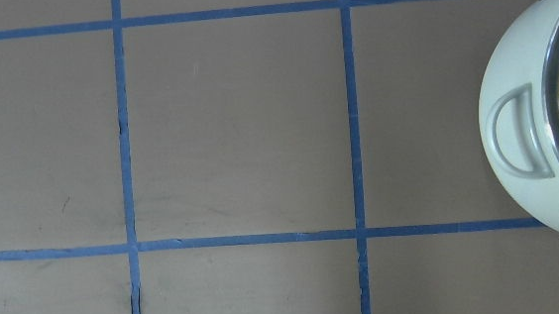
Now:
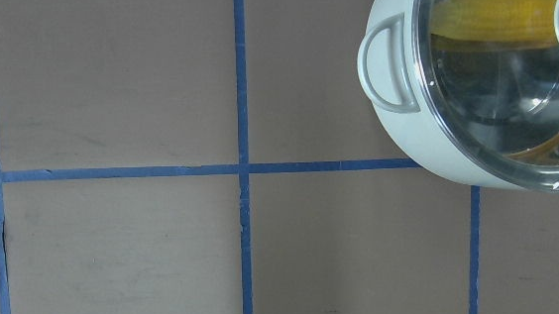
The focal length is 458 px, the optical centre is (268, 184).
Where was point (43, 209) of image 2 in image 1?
[174, 276]
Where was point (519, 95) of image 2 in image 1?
out of view
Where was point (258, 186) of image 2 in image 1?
[376, 250]
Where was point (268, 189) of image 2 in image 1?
[385, 252]
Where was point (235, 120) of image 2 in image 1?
[350, 186]
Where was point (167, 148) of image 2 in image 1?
[286, 215]
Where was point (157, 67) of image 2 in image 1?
[275, 141]
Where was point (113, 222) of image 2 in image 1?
[237, 287]
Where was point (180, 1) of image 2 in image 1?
[296, 79]
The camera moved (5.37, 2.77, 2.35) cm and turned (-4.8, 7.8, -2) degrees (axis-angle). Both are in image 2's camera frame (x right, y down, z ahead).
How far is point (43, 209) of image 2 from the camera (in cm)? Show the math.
Same point in image 1: (174, 276)
Lens distortion: small
Without the rotation = (174, 276) rotated by (4.8, -7.8, 2) degrees = (106, 235)
Shift in x = 106 - 43 = 63 px
Pixels from centre = 106 - 268 = -162 px
Depth = (focal length · move right - pixels from centre · move ahead) / shift = (458 · 5.37 - (-162) · 2.35) / 63 = (2459.46 - (-380.7)) / 63 = 2840.16 / 63 = 45.1 cm
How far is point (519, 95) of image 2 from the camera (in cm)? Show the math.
Same point in image 1: out of view, so can't triangulate
Depth by eye ≈ 42.6 cm
